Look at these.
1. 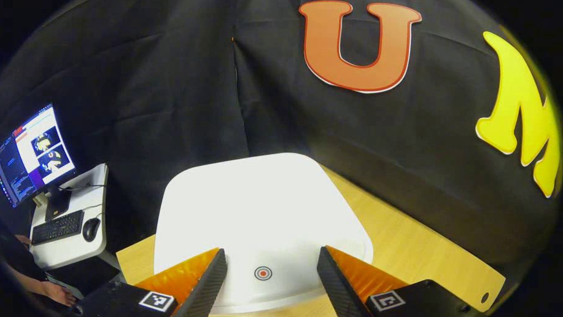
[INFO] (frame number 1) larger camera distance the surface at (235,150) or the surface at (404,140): The surface at (235,150)
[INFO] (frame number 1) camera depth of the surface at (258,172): 9.3 inches
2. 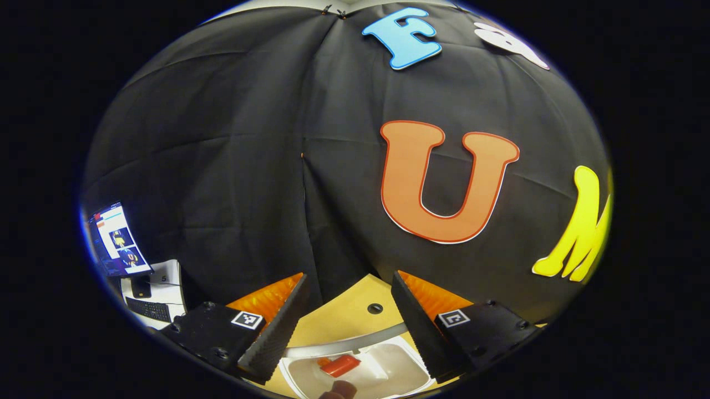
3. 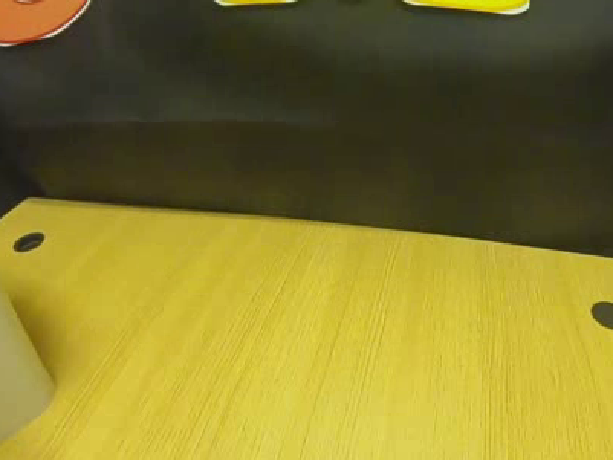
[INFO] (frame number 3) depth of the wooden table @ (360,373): 18.0 inches
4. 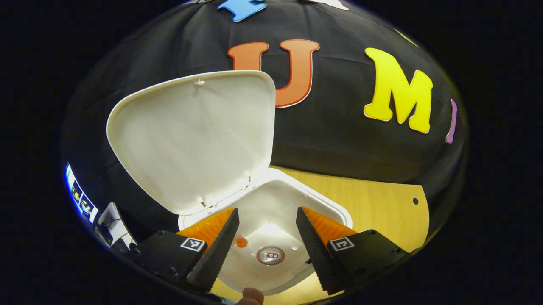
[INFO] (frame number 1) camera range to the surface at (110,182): 24.9 inches
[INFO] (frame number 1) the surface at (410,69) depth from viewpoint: 11.1 inches
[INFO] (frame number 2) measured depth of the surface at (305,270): 26.1 inches
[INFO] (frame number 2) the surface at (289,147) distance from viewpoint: 20.3 inches
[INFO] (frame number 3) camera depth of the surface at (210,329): 20.3 inches
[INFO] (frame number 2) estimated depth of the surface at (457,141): 11.3 inches
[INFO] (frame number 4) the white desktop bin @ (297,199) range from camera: 7.9 inches
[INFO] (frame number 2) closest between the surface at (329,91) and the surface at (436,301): The surface at (436,301)
